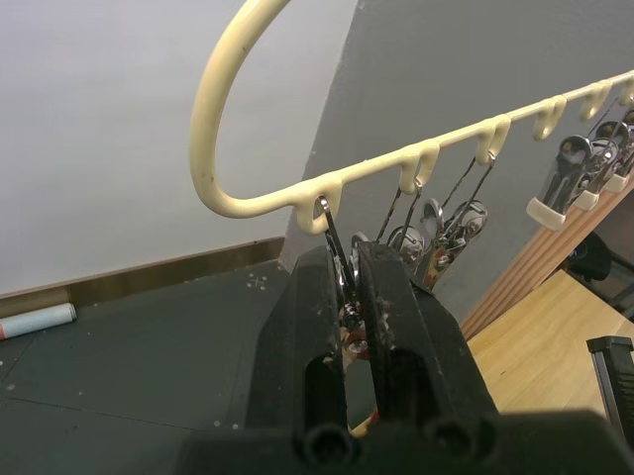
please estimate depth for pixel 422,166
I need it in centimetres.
13.7 centimetres
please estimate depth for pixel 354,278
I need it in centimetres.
9.8 centimetres
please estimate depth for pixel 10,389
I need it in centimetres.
81.0 centimetres
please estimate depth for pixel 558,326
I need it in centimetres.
46.3 centimetres
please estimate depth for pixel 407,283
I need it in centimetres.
7.9 centimetres
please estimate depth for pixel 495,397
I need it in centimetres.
35.7 centimetres
